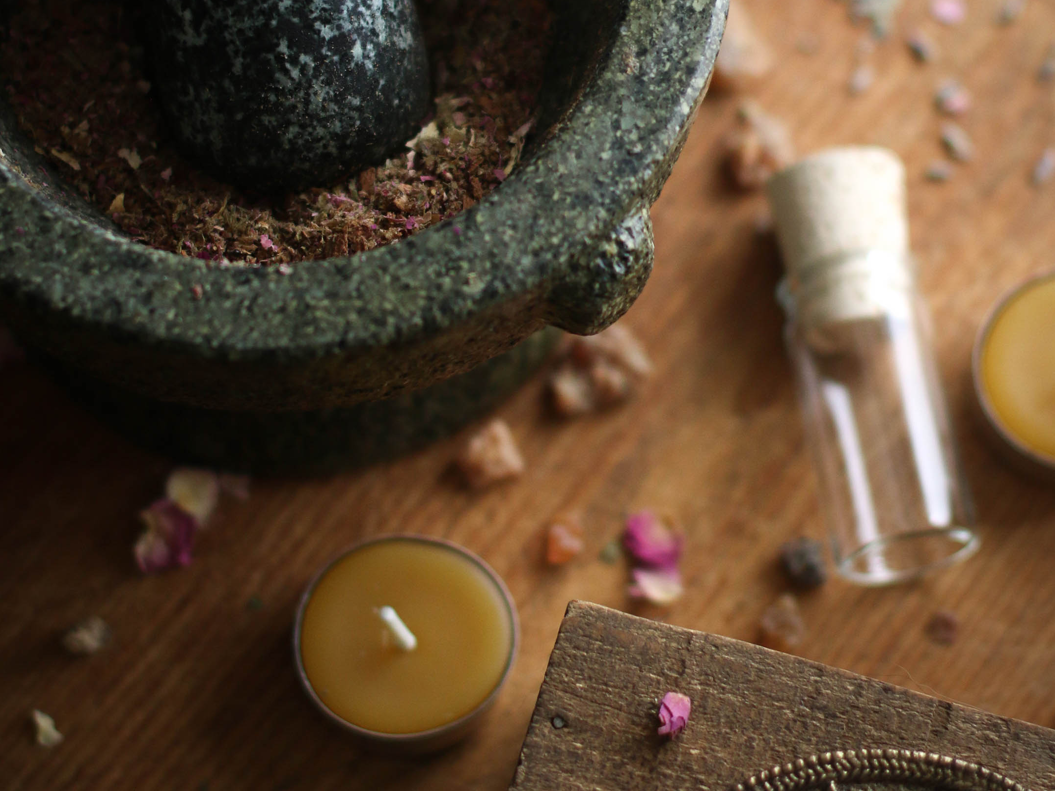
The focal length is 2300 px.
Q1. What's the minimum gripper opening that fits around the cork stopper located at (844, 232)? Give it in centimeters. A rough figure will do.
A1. Looks like 2 cm.

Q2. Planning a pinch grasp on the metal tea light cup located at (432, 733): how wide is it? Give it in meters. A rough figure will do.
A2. It measures about 0.04 m.

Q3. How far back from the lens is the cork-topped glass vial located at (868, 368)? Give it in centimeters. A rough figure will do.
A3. I'd say 40 cm.

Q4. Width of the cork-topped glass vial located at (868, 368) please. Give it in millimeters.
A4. Something like 24 mm.

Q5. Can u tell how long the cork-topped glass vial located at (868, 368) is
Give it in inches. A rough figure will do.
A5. I make the cork-topped glass vial located at (868, 368) about 3 in.

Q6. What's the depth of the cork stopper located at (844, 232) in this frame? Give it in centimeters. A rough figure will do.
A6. Looks like 39 cm.

